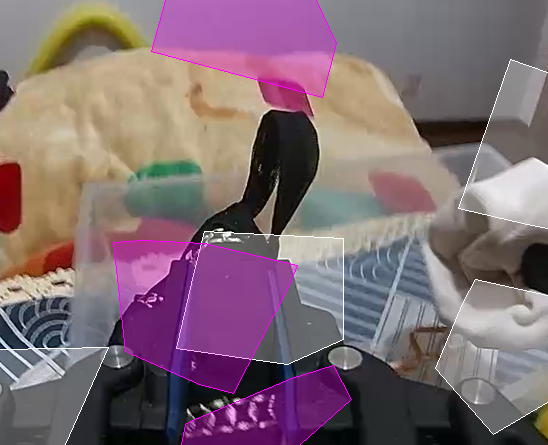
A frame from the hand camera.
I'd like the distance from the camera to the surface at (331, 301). 25.7 centimetres
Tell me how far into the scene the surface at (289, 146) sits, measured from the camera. 12.5 centimetres
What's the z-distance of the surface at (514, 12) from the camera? 171.5 centimetres
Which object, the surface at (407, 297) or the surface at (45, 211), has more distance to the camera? the surface at (45, 211)
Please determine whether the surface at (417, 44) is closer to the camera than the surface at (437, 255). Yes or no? no
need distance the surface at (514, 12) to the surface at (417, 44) 63.7 centimetres
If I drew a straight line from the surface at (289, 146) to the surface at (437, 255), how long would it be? 7.8 centimetres
